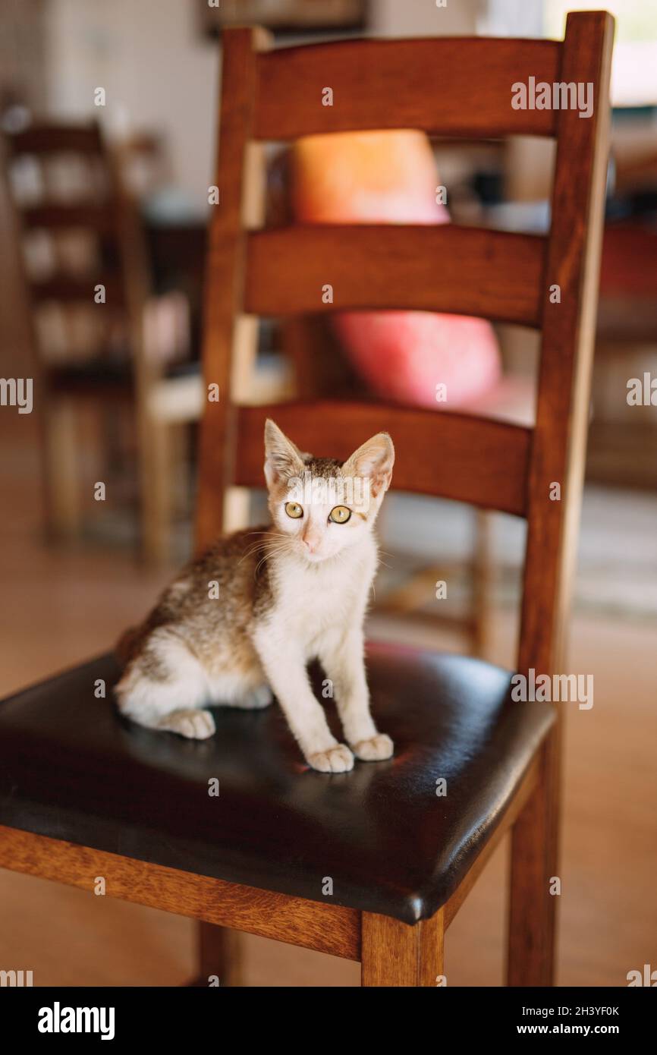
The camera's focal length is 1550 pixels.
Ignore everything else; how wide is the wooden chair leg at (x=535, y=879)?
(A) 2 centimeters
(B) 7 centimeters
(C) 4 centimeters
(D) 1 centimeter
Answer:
(C)
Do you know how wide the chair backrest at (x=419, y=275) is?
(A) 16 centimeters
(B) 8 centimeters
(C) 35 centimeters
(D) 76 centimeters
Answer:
(C)
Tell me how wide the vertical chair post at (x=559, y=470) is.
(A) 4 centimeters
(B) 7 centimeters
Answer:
(A)
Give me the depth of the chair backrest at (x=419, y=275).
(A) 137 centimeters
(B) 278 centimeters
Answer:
(A)
